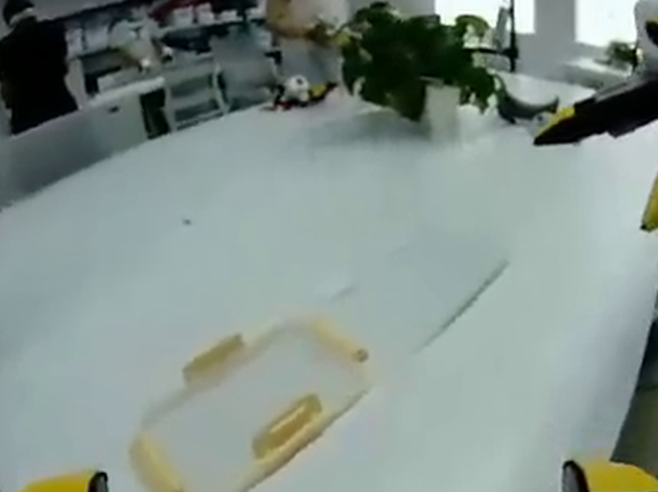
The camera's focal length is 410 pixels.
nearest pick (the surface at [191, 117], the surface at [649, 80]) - The surface at [649, 80]
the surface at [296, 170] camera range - 29 inches
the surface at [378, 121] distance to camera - 39 inches
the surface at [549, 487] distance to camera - 9 inches
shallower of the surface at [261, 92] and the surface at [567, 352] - The surface at [567, 352]
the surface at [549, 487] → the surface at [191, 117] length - 120 inches
